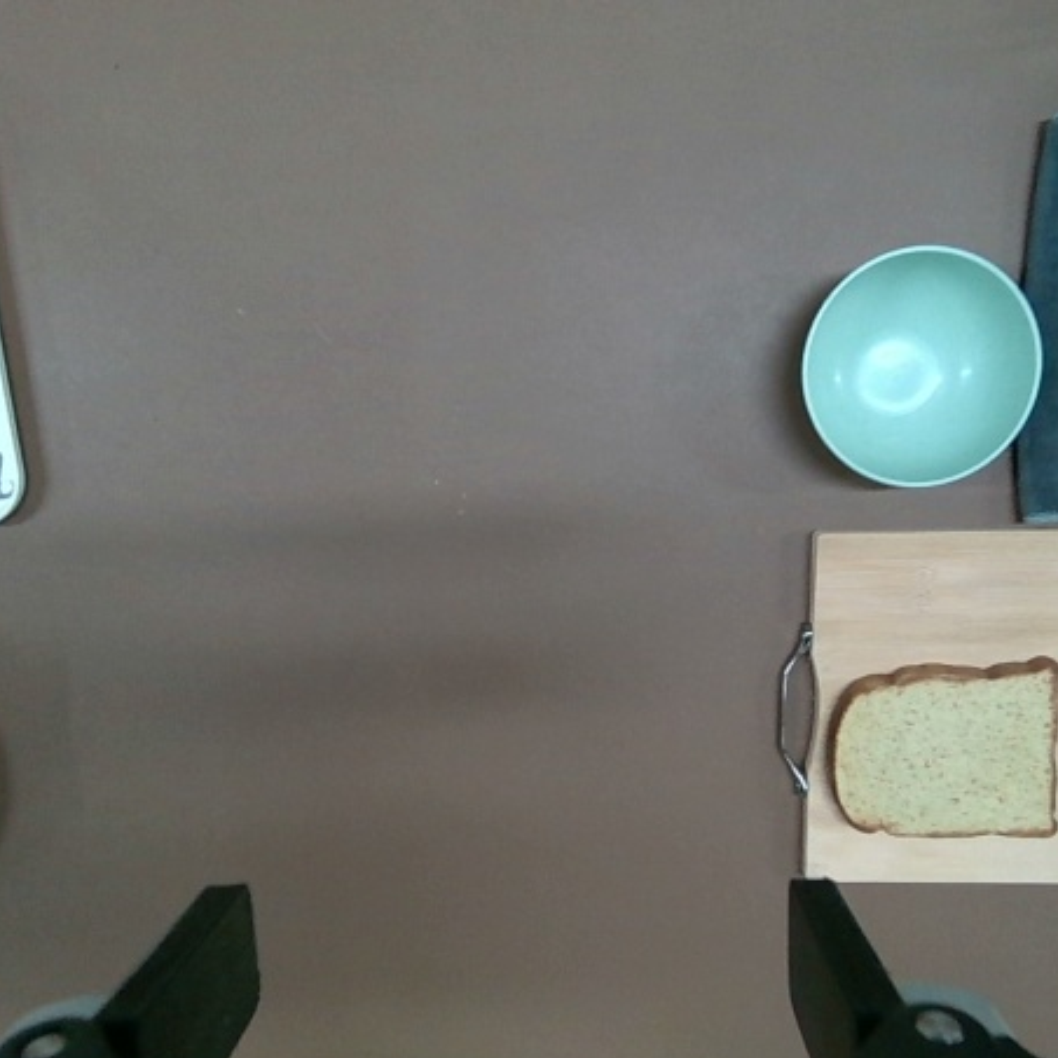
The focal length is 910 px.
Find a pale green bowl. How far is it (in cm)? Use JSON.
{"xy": [923, 345], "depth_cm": 53.9}
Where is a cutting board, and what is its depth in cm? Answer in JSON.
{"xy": [977, 598], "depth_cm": 57.0}
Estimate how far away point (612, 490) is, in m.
0.58
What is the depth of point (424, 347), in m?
0.57
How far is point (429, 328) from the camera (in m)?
0.56
